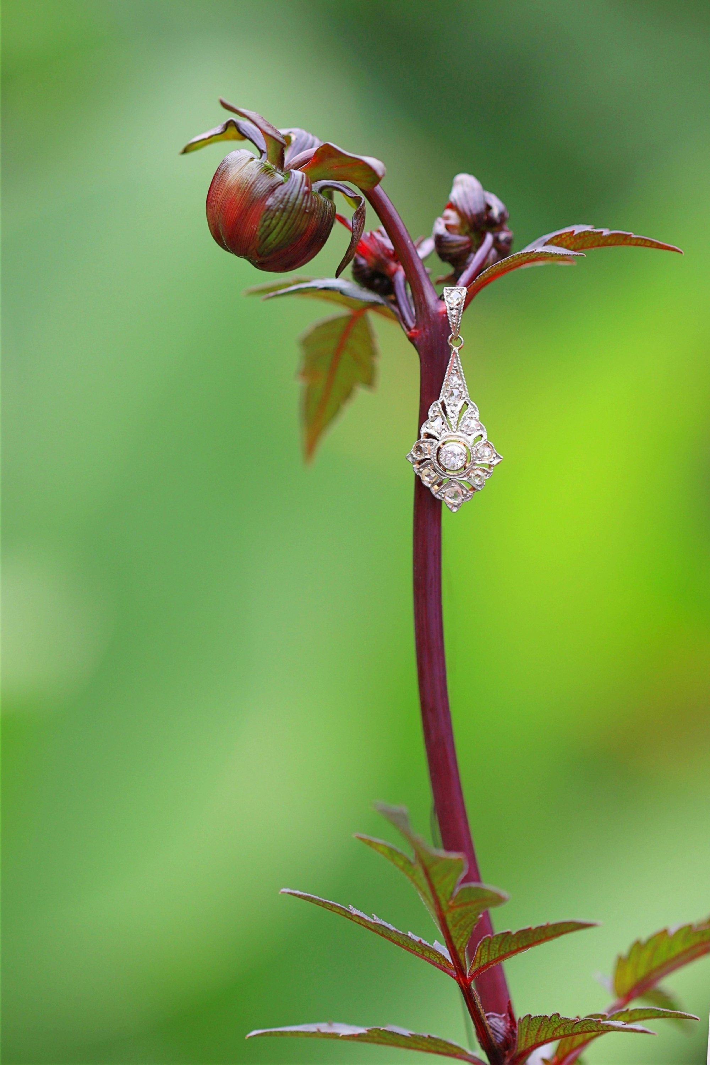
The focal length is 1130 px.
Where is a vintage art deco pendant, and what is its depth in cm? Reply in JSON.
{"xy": [453, 429], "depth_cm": 19.9}
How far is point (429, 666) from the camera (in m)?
0.196
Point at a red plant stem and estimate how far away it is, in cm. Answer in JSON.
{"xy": [430, 594], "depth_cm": 19.7}
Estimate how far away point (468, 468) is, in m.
0.199
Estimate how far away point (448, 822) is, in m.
0.198
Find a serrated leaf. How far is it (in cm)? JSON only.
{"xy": [562, 249], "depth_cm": 18.6}
